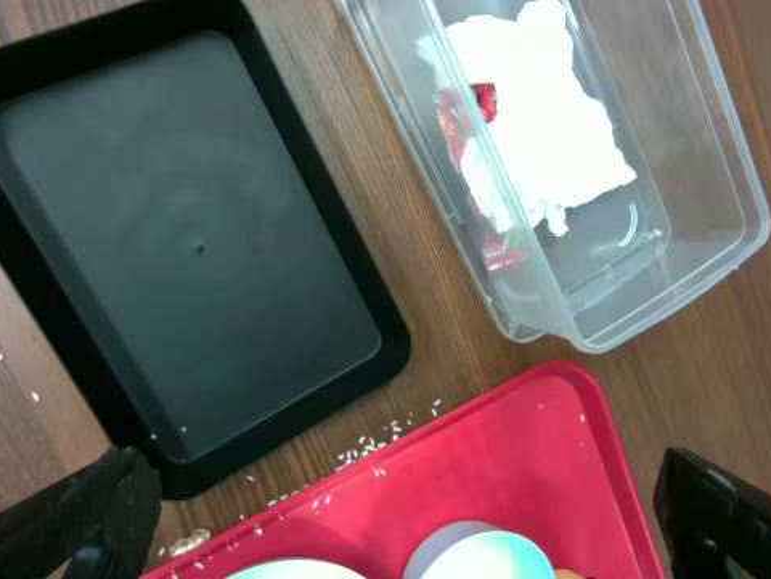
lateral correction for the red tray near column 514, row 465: right
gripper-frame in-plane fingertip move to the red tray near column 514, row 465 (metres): 0.09 to the right / 0.24 down
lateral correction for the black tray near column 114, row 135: left
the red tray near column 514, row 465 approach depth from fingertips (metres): 0.25
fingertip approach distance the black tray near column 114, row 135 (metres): 0.27
